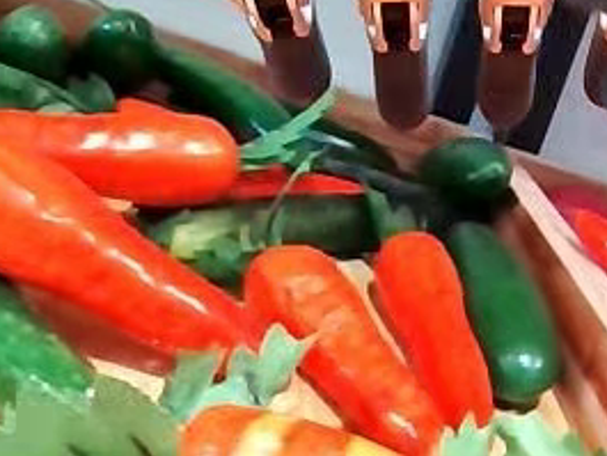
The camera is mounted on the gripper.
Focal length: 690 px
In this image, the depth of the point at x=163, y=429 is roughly 19cm.
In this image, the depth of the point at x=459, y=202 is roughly 47cm.
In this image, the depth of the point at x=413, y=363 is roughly 33cm.
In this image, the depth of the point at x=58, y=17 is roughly 54cm.
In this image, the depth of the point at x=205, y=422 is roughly 18cm.
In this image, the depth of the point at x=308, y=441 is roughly 17cm.
